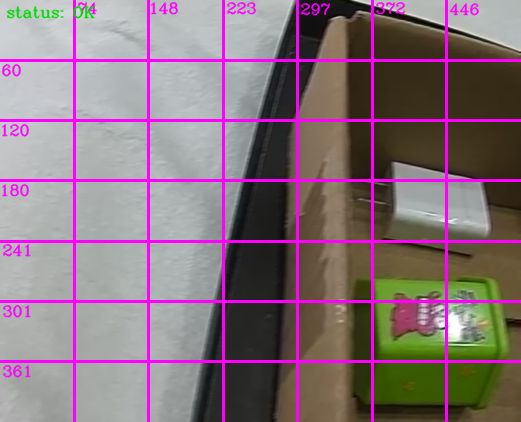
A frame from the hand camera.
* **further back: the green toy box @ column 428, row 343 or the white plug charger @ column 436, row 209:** the white plug charger
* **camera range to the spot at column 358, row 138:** 23.3 cm
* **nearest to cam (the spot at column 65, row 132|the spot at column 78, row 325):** the spot at column 78, row 325
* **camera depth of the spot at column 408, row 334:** 16.7 cm
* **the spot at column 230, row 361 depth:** 20.1 cm
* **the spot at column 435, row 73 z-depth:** 20.3 cm
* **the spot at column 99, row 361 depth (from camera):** 19.8 cm
